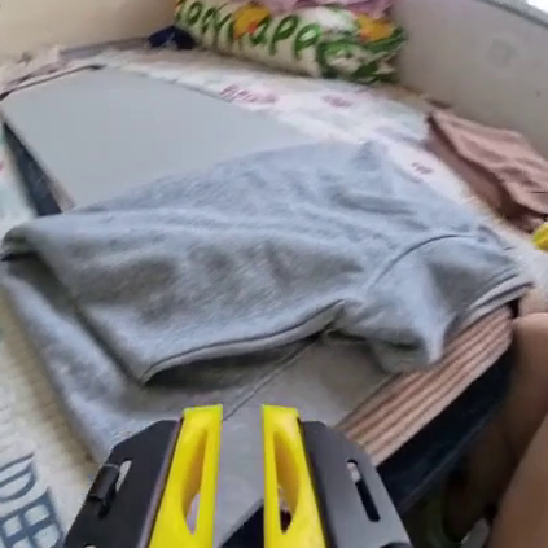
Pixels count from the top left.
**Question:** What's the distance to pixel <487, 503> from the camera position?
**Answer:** 55.5 centimeters

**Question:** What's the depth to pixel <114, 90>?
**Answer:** 104.6 centimeters

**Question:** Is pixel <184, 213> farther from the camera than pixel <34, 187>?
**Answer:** no

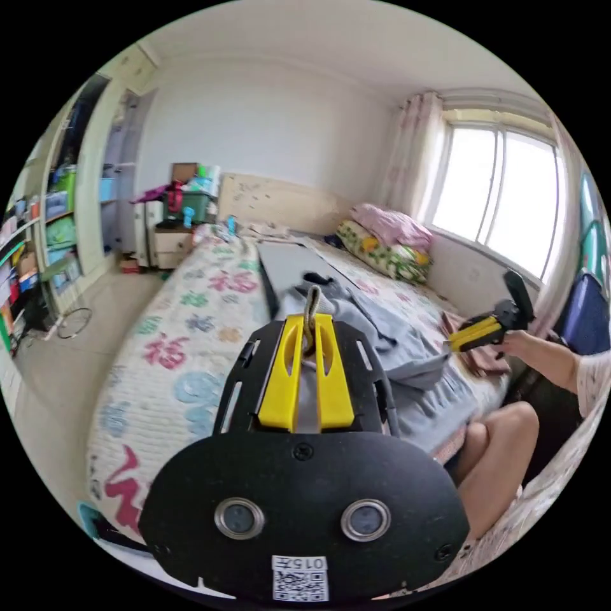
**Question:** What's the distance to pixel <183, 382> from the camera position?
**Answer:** 33.9 centimeters

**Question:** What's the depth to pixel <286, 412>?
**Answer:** 6.3 centimeters

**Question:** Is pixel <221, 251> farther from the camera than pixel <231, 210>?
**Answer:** no

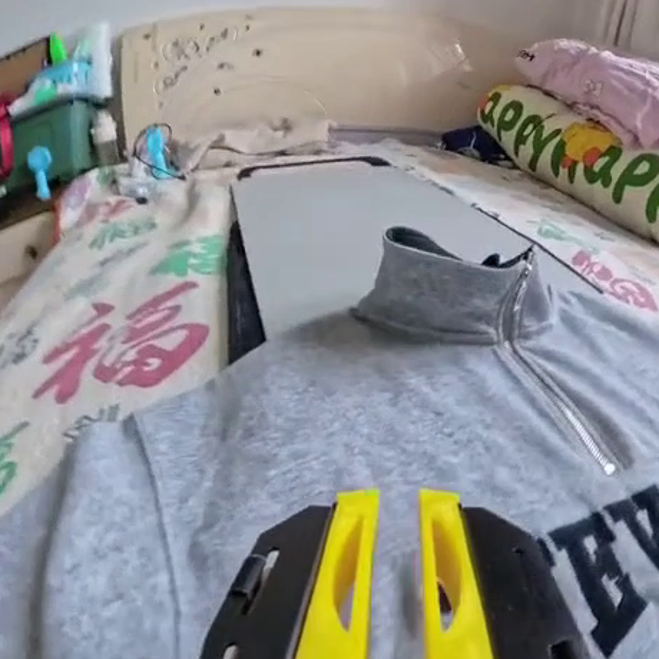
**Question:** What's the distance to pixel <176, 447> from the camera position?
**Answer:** 32.8 centimeters

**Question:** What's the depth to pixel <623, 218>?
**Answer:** 104.5 centimeters

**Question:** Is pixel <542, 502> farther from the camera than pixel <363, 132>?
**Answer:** no

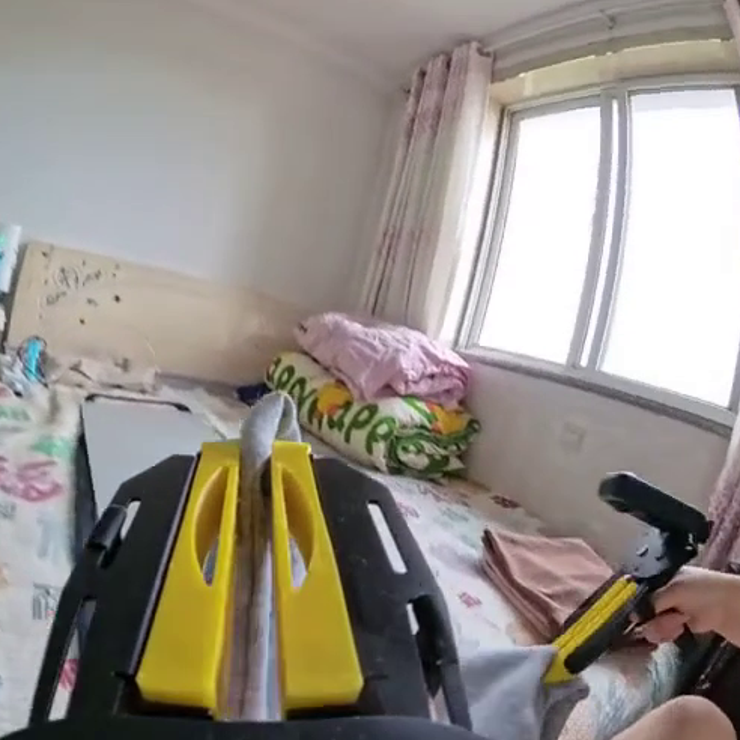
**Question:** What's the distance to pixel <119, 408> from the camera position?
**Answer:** 145.4 centimeters

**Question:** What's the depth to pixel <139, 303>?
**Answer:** 220.2 centimeters

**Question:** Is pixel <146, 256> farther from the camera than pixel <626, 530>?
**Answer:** yes

